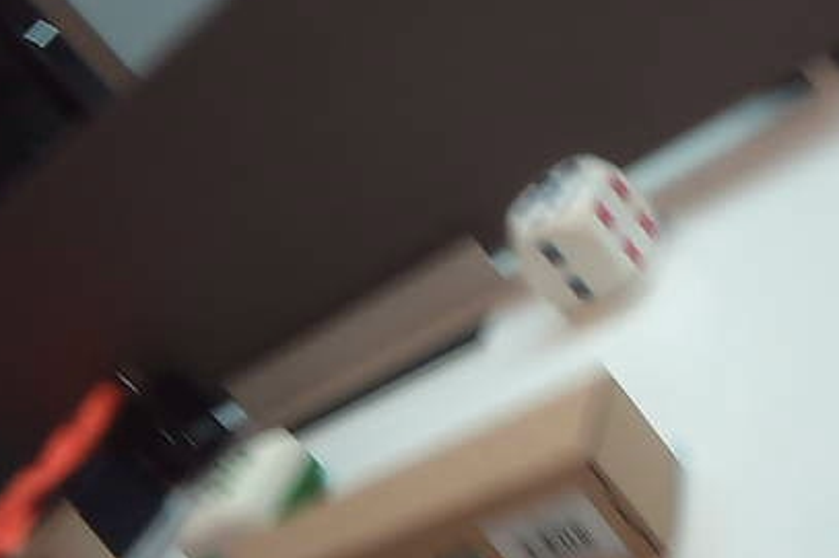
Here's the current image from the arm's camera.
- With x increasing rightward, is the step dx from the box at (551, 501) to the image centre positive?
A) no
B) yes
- A)
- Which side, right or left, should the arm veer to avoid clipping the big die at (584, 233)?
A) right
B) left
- B)
